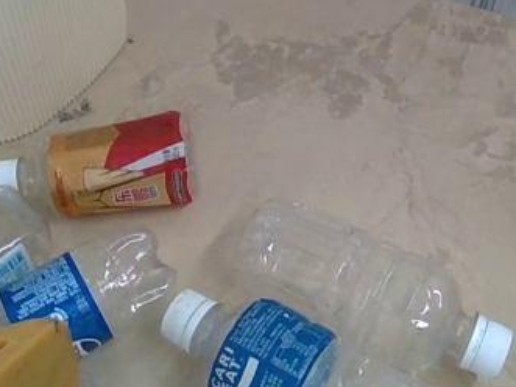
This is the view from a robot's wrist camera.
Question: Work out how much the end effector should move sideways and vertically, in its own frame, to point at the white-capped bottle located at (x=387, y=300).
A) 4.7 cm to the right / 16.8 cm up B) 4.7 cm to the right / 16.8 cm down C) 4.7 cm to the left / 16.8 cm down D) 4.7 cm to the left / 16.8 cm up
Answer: B

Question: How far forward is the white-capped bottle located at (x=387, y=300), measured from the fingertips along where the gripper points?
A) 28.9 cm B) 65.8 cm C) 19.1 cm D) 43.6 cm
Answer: C

